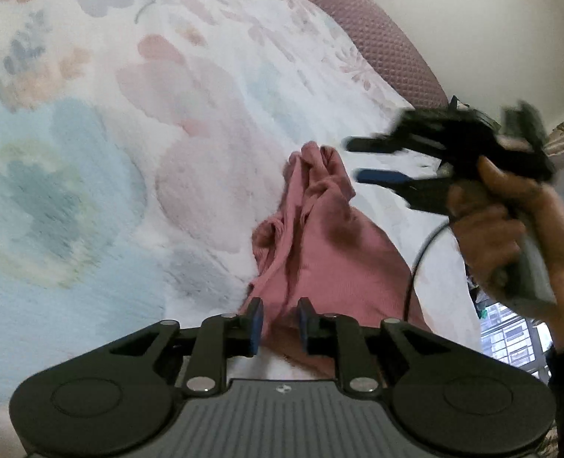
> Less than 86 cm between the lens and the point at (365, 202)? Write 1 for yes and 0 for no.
1
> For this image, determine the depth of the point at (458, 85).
172.7 cm.
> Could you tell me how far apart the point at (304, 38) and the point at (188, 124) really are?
118.7 cm.
